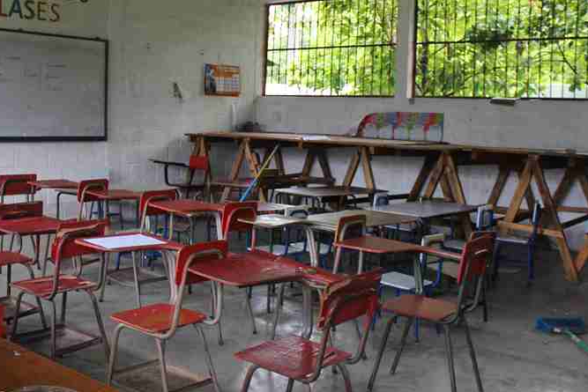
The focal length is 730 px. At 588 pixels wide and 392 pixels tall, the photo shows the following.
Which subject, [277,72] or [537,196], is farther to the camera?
[277,72]

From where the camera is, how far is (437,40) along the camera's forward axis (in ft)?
29.3

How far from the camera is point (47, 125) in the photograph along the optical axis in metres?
7.88

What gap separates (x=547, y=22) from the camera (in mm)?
8221

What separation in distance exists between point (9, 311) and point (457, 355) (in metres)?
2.69

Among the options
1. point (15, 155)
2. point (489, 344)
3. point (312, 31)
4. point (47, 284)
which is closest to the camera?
point (47, 284)

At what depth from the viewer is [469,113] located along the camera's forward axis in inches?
340

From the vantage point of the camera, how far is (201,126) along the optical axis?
9.87 m

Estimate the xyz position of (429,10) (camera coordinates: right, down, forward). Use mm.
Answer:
(1656, -2280, 8976)

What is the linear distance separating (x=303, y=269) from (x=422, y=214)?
2319 mm

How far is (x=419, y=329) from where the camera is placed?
476 centimetres

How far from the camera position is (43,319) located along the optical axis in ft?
14.1

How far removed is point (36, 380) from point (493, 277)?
16.7 ft

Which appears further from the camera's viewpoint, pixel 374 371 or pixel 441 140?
pixel 441 140

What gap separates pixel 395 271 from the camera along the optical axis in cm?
523

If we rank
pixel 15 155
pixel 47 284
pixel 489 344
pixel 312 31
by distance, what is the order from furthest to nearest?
pixel 312 31
pixel 15 155
pixel 489 344
pixel 47 284

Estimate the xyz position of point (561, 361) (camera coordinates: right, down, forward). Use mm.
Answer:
(1520, 940, 4352)

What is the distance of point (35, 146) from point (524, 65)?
554 cm

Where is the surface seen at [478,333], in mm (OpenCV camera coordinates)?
(1171, 875, 4825)

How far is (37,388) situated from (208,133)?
26.4 feet

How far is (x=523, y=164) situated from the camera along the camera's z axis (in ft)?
25.9

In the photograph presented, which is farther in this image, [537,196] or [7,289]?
[537,196]

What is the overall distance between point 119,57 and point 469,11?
4.19 meters
